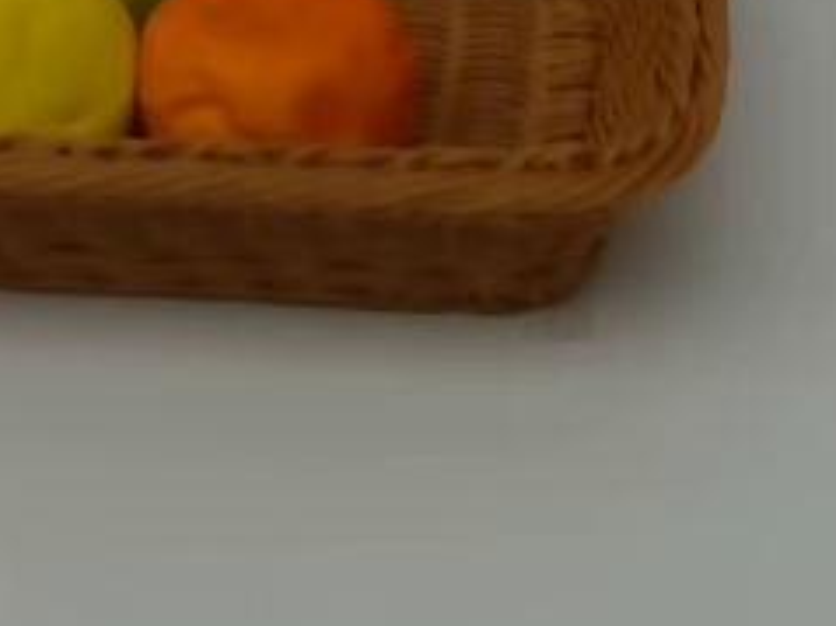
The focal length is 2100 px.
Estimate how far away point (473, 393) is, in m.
0.543
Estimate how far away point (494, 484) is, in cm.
52.0
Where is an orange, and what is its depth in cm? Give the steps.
Pixel: (271, 43)
Endpoints: (143, 42), (415, 51)
Apparent size = √((415 - 143)² + (51 - 42)²) = 272 px
Real size ≈ 7.2 cm
Depth = focal length × real size / apparent size = 2100 × 7.2 / 272 = 55.6 cm
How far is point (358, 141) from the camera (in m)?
0.545
